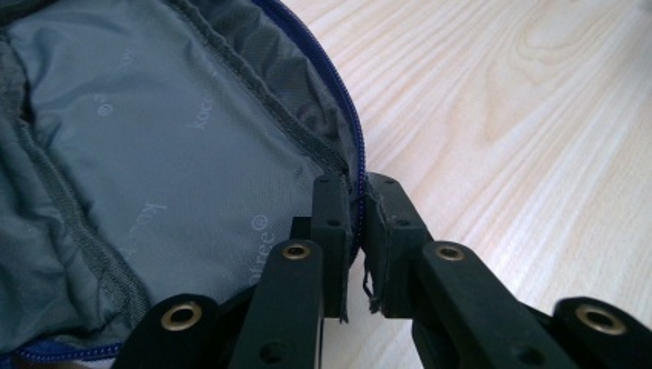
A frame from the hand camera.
The distance between the lens and the point at column 562, row 172 is 16.5 cm.
Seen from the camera, of the case near column 168, row 154 and the point at column 77, row 352 the further one is the case near column 168, row 154.
The point at column 208, row 285 has a depth from the camera of 11.0 cm.
